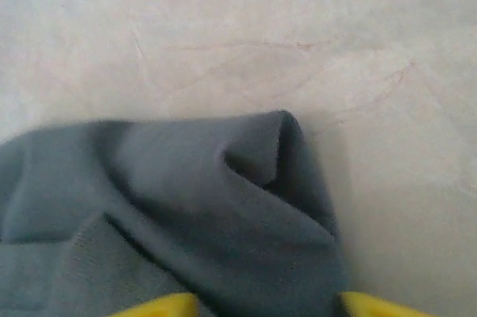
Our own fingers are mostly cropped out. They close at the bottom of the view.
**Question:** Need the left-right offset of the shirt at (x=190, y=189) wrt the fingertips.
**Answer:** left: 1.9 cm

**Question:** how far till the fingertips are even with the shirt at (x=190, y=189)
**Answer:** ~2.5 cm

